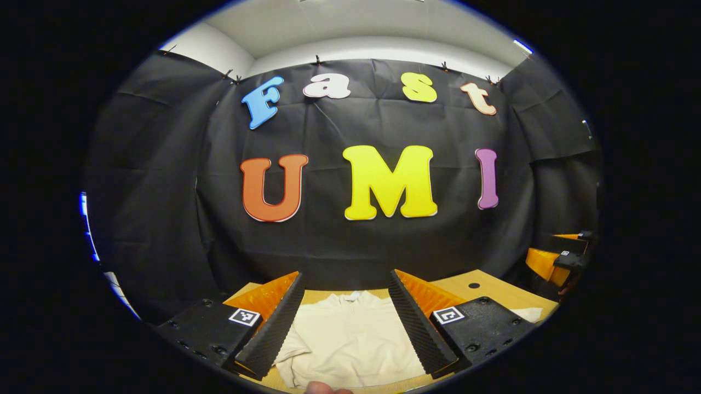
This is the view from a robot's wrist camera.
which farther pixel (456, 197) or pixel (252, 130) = pixel (252, 130)
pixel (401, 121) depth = 23.5 inches
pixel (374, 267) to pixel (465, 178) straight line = 20.5 inches
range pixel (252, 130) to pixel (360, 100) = 19.6 inches
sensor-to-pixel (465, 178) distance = 22.2 inches
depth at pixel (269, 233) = 24.3 inches
